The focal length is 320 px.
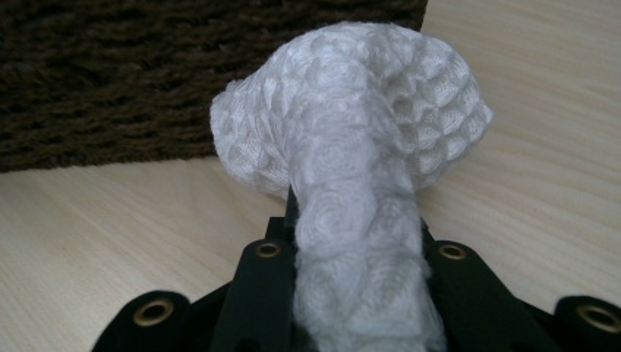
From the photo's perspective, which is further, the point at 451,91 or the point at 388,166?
the point at 451,91

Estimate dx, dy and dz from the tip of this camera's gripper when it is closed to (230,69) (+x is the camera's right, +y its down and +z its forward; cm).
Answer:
(-4.0, -4.8, 1.2)

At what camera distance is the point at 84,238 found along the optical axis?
0.163m

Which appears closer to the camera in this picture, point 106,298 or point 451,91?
point 451,91

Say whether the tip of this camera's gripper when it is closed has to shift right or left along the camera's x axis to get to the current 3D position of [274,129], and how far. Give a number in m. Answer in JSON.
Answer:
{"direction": "left", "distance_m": 0.019}

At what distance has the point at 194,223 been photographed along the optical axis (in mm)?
163

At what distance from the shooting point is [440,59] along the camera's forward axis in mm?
92

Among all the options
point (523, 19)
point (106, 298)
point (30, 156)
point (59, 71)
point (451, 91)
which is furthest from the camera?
point (523, 19)

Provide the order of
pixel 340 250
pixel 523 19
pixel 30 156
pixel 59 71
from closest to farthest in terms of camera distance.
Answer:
pixel 340 250 → pixel 59 71 → pixel 30 156 → pixel 523 19

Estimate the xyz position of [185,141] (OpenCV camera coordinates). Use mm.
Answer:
(-67, -18, 170)

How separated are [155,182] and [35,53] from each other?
0.080 metres

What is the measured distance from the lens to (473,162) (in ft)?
0.559

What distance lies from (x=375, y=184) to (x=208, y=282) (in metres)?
0.111

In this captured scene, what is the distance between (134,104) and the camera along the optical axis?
146 mm

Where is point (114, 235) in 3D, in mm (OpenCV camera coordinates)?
(-101, 31, 163)

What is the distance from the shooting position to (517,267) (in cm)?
14.1

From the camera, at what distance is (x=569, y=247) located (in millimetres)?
144

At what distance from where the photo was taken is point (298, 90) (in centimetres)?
8.4

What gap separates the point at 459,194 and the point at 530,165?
0.144 feet

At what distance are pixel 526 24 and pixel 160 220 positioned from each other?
0.276m

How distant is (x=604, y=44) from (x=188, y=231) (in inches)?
11.24

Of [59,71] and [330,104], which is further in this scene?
[59,71]

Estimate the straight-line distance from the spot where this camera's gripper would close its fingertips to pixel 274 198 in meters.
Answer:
0.062

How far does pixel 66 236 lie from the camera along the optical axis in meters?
0.165

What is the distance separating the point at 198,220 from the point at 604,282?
0.186 meters

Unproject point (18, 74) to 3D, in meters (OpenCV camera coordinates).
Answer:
(-0.115, -0.040, 0.125)

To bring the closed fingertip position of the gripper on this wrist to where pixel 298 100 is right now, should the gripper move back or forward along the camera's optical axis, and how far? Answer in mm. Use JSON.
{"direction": "back", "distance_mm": 30}
